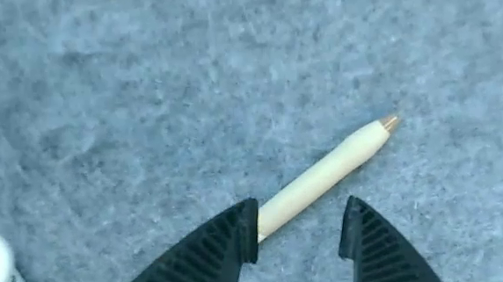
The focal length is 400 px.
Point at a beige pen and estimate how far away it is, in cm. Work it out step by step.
Location: (364, 141)
Opposite edges: (315, 163), (333, 186)
Span in pixels = √((333 − 315)² + (186 − 163)²) = 29 px
Real span ≈ 1.1 cm
Distance from the camera = focal length × real span / span in pixels = 400 × 1.1 / 29 = 15.2 cm
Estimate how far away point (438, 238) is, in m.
0.164
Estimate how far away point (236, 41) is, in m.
0.140
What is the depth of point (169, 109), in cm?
14.9
